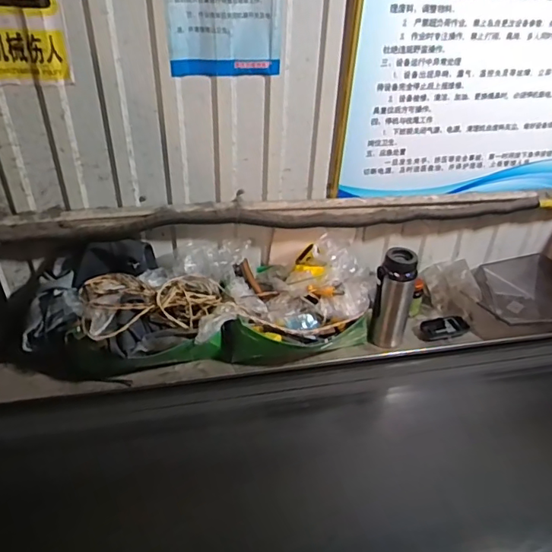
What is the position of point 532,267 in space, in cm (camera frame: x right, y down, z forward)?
(63.8, -2.2, 122.0)

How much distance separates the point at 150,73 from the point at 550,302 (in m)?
1.015

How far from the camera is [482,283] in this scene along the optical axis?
118.5cm

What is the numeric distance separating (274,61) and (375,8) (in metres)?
0.196

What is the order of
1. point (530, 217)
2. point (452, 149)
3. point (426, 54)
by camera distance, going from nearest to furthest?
point (426, 54) < point (452, 149) < point (530, 217)

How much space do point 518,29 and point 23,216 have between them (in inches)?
39.59

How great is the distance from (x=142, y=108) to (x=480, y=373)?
2.885 ft

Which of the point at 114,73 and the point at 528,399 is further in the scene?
the point at 528,399

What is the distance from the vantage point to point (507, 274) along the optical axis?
123.8cm

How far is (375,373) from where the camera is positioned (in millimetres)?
1094

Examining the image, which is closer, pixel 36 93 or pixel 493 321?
pixel 36 93

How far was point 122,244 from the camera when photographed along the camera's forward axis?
3.247ft

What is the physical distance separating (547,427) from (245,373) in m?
0.606

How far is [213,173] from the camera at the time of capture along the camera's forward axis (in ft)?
3.297

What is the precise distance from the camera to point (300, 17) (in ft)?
2.835

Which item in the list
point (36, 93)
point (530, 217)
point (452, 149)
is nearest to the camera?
point (36, 93)

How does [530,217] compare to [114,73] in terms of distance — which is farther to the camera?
[530,217]

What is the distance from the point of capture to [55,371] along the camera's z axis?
987mm

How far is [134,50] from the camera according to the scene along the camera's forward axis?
83.6 centimetres

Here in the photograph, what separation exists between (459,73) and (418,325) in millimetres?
547

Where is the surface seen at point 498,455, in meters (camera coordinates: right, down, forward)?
(0.408, 0.329, 0.899)

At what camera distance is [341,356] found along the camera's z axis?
1.100 metres

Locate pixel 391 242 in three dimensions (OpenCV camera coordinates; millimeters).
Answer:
(278, -79, 1177)
